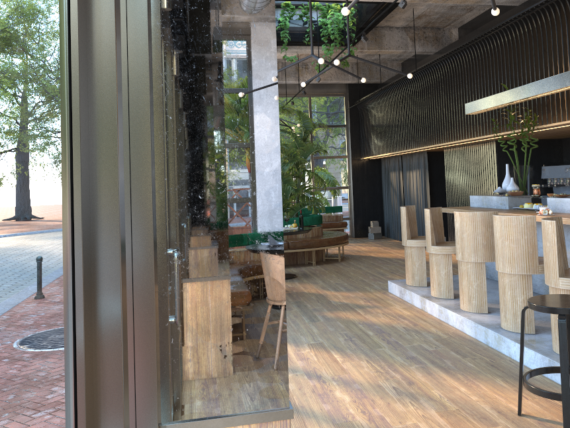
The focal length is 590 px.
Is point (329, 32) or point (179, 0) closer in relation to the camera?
point (179, 0)

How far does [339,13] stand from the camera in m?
9.99

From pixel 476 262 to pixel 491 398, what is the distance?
1.89m

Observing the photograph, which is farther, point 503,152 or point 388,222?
point 388,222

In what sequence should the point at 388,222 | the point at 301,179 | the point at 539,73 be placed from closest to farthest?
the point at 539,73 < the point at 301,179 < the point at 388,222

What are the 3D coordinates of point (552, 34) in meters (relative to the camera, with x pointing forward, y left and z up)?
(6.66, -3.20, 2.14)

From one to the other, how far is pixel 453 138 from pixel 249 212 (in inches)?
331

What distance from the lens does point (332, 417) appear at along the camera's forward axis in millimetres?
3794

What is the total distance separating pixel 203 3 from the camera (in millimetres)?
1771

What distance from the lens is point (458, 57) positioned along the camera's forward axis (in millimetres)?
9133

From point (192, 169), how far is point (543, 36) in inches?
255

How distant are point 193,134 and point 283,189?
9391 millimetres

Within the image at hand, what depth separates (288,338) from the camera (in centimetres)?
573

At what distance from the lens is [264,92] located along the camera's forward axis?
181 centimetres

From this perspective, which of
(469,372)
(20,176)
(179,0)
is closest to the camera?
(20,176)

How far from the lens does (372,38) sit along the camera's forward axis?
36.1 ft

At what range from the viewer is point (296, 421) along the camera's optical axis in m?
3.78

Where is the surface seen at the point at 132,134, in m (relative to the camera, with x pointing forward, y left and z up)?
(1.70, 0.43, 0.23)

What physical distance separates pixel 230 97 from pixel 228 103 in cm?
2

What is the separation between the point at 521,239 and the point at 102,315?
14.4ft

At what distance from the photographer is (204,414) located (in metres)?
1.83

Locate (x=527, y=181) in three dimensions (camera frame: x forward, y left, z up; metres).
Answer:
(7.09, -3.00, 0.40)

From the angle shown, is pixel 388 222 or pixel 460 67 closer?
pixel 460 67
